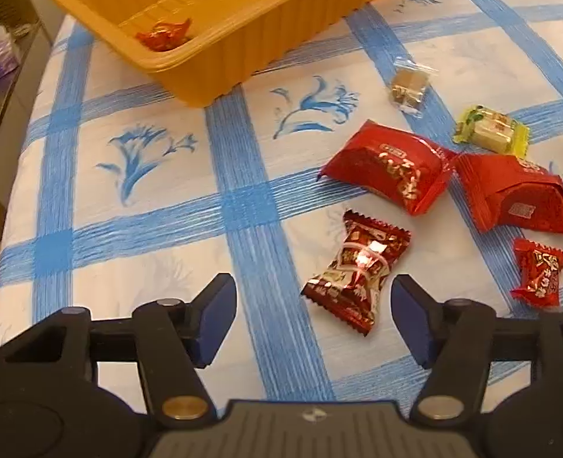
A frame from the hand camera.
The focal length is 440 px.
Operator: Distance, pixel x=292, y=318 to pixel x=68, y=115 in cm? Reply in plain English.
Robot: The distance is about 22.5 centimeters.
Operator: Would you say pixel x=336, y=219 lies more than 15 centimeters from where the camera is?
Robot: Yes
Operator: Checking: how far is pixel x=292, y=318 from my camera right now in cm? Reply in plain English.
Robot: That's 19.8 centimeters.
Operator: Depth-wise, which is further back, pixel x=68, y=115 or pixel x=131, y=30? Reply in plain English.
Robot: Pixel x=131, y=30 is further away.
Operator: Depth of pixel x=241, y=407 from the viewer in cm? Reply in plain English.
Robot: The camera is 6.4 centimeters from pixel x=241, y=407.
Operator: Range to pixel x=267, y=89 in cm? Reply in plain English.
Robot: 27.5 centimeters or so.
